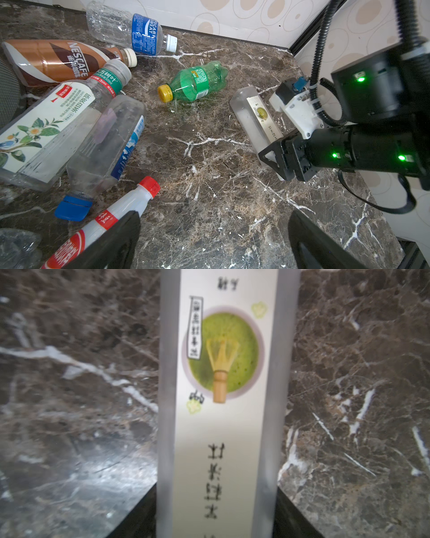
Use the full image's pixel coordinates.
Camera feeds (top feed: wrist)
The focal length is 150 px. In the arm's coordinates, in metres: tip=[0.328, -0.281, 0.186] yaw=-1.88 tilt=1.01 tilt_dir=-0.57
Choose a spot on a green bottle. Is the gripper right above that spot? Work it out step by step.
Green bottle: at (195, 81)
Where the gripper would land: (169, 221)
Offset right in the image ≈ 0.011 m
Offset up in the image ≈ 0.223 m
Image right, in the arm's axes = (cos(yaw), sin(yaw)) = (cos(-1.88), sin(-1.88)) = (-0.304, -0.953)
Image up, in the arm's axes = (-sin(yaw), cos(yaw)) = (0.953, -0.304)
Move = offset right × image right + offset up × image up = 0.011 × (-0.304, -0.953) + 0.223 × (0.953, -0.304) = (0.209, -0.078) m
New position = tip + move = (0.328, -0.281) + (0.209, -0.078) = (0.537, -0.359) m
Length of the move = √(0.209² + (-0.078)²) = 0.223 m
Lined up (within 0.02 m)? 0.223 ≥ 0.02, so no
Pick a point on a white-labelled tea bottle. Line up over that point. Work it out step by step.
White-labelled tea bottle: at (46, 121)
Where the gripper would land: (169, 221)
Offset right in the image ≈ -0.165 m
Offset up in the image ≈ 0.099 m
Image right, in the arm's axes = (cos(yaw), sin(yaw)) = (cos(-1.88), sin(-1.88)) = (-0.304, -0.953)
Image up, in the arm's axes = (-sin(yaw), cos(yaw)) = (0.953, -0.304)
Move = offset right × image right + offset up × image up = -0.165 × (-0.304, -0.953) + 0.099 × (0.953, -0.304) = (0.145, 0.127) m
New position = tip + move = (0.328, -0.281) + (0.145, 0.127) = (0.473, -0.154) m
Length of the move = √(0.145² + 0.127²) = 0.193 m
Already lined up (within 0.02 m)? 0.193 ≥ 0.02, so no
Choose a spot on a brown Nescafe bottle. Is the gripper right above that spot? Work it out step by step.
Brown Nescafe bottle: at (58, 60)
Where the gripper would land: (169, 221)
Offset right in the image ≈ -0.191 m
Offset up in the image ≈ 0.192 m
Image right, in the arm's axes = (cos(yaw), sin(yaw)) = (cos(-1.88), sin(-1.88)) = (-0.304, -0.953)
Image up, in the arm's axes = (-sin(yaw), cos(yaw)) = (0.953, -0.304)
Move = offset right × image right + offset up × image up = -0.191 × (-0.304, -0.953) + 0.192 × (0.953, -0.304) = (0.241, 0.124) m
New position = tip + move = (0.328, -0.281) + (0.241, 0.124) = (0.569, -0.157) m
Length of the move = √(0.241² + 0.124²) = 0.271 m
Lined up (within 0.02 m)? 0.271 ≥ 0.02, so no
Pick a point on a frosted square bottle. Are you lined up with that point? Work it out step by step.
Frosted square bottle: at (253, 116)
Where the gripper would land: (169, 221)
Offset right in the image ≈ 0.149 m
Offset up in the image ≈ 0.187 m
Image right, in the arm's axes = (cos(yaw), sin(yaw)) = (cos(-1.88), sin(-1.88)) = (-0.304, -0.953)
Image up, in the arm's axes = (-sin(yaw), cos(yaw)) = (0.953, -0.304)
Move = offset right × image right + offset up × image up = 0.149 × (-0.304, -0.953) + 0.187 × (0.953, -0.304) = (0.133, -0.199) m
New position = tip + move = (0.328, -0.281) + (0.133, -0.199) = (0.461, -0.480) m
Length of the move = √(0.133² + (-0.199)²) = 0.239 m
Lined up (within 0.02 m)? 0.239 ≥ 0.02, so no
